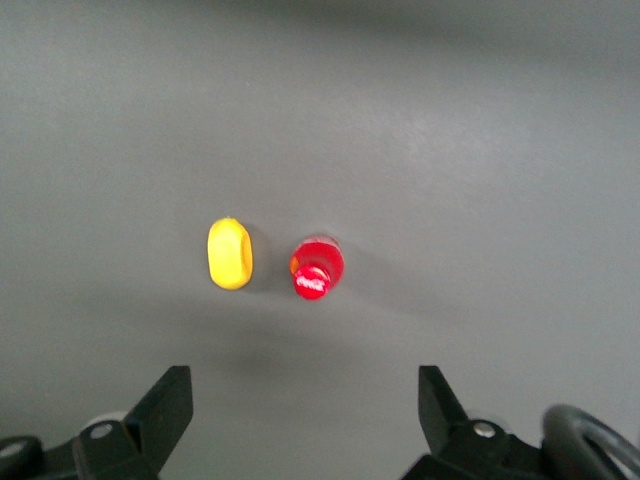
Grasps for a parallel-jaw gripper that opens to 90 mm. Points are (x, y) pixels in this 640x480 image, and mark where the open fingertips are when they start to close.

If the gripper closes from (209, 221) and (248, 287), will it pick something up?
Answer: Yes

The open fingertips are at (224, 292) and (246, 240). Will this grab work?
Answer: No

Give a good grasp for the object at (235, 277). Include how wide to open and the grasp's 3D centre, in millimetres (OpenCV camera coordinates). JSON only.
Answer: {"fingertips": [[197, 262], [270, 245]], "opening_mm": 88, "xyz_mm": [-107, 17, 451]}

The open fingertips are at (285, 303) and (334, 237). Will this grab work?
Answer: Yes

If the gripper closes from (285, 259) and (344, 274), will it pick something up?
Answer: Yes

